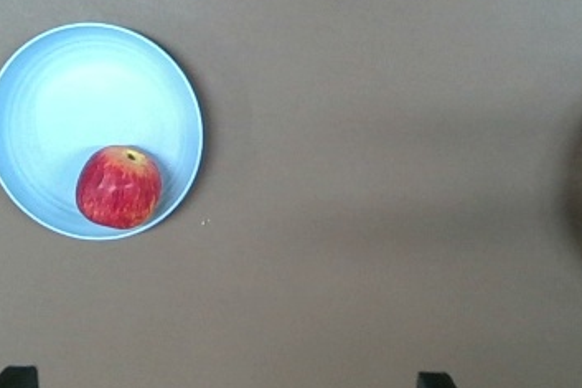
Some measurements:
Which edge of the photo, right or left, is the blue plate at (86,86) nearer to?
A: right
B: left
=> B
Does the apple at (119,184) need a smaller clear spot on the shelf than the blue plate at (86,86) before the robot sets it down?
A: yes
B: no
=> A
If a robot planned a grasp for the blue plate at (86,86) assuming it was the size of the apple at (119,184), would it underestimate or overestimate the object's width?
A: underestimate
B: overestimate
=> A
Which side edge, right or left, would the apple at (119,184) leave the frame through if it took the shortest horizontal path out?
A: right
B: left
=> B
